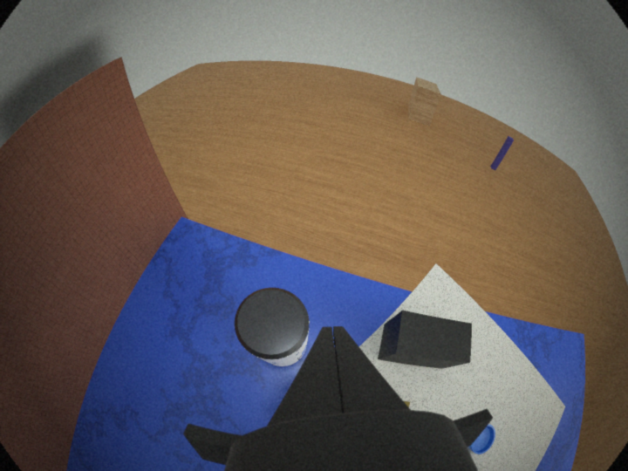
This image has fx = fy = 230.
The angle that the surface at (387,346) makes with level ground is 90 deg.
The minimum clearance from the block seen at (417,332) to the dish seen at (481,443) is 12.4cm.
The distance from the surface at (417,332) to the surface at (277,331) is 15.9cm.
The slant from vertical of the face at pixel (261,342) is 90 deg.
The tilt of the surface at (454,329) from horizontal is 0 deg.
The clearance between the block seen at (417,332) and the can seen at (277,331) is 9.7cm.
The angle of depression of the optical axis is 55 deg.
